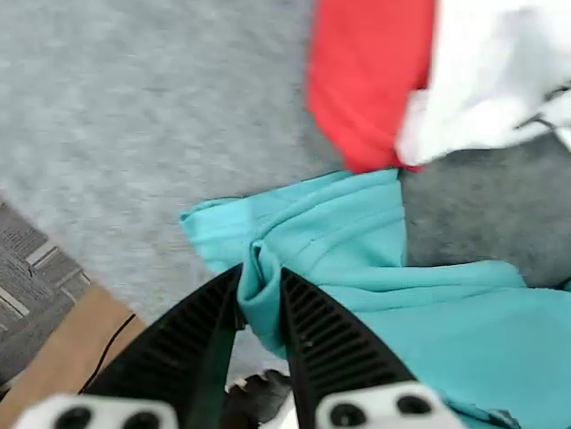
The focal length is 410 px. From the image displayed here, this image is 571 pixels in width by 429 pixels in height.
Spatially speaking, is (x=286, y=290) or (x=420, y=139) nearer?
(x=286, y=290)

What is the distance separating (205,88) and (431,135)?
0.344ft

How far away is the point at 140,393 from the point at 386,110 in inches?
5.68

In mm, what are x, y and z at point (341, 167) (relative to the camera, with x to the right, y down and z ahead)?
(29, -24, 212)

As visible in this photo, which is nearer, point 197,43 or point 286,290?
point 286,290

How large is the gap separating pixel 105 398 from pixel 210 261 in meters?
0.157

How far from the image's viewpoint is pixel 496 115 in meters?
0.175

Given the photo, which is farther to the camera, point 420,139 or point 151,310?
point 151,310

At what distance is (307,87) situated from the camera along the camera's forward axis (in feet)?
0.640

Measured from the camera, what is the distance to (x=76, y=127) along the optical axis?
204 millimetres

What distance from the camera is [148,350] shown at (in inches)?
3.59

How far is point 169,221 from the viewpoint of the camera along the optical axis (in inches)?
8.97

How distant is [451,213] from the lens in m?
0.223

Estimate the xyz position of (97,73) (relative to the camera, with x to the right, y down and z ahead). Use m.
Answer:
(-0.089, -0.067, 0.194)

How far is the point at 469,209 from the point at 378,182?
0.060 metres

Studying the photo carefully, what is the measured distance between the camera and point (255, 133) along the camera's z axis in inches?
8.07

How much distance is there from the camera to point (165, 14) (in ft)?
0.600

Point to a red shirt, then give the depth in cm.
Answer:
(373,77), 17.3 cm
